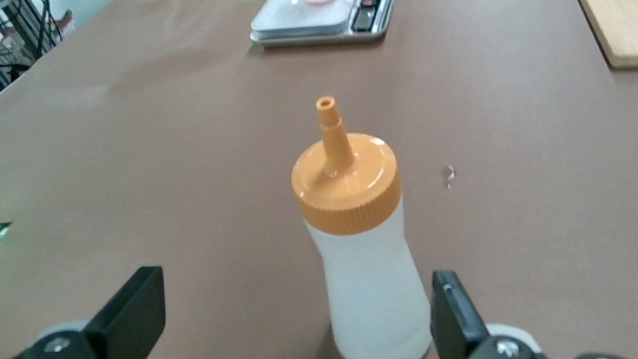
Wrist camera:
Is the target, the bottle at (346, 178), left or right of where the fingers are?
right

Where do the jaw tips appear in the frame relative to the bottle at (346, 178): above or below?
below

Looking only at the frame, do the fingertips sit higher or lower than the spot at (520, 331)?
higher

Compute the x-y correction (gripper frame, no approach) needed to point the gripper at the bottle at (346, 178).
right by 1.8 cm, up by 2.3 cm

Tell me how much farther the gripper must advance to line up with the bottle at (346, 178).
approx. 5.3 cm

